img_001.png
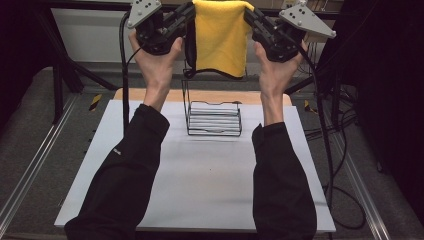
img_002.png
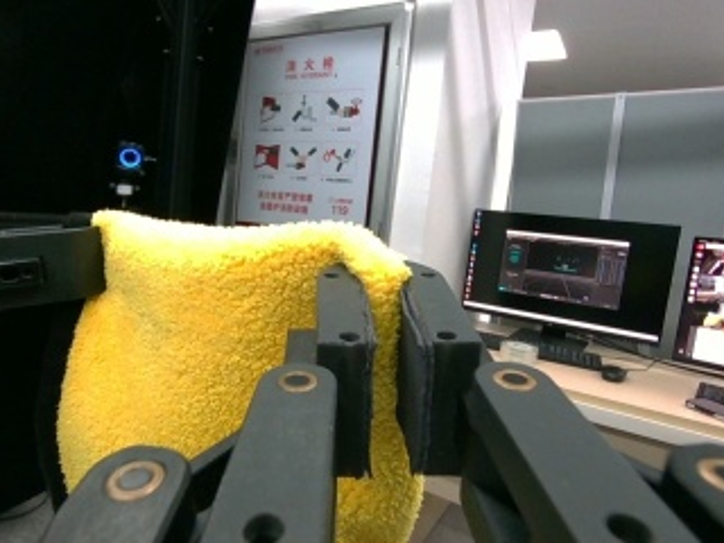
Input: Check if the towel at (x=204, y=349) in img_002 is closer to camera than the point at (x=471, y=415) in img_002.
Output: no
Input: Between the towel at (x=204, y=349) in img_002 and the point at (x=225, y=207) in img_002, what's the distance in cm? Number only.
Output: 165.0
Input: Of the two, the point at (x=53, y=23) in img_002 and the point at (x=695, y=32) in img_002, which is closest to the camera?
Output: point at (x=53, y=23) in img_002
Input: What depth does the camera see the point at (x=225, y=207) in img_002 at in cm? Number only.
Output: 170.6
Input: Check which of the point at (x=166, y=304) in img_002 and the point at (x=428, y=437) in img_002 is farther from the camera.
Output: point at (x=166, y=304) in img_002
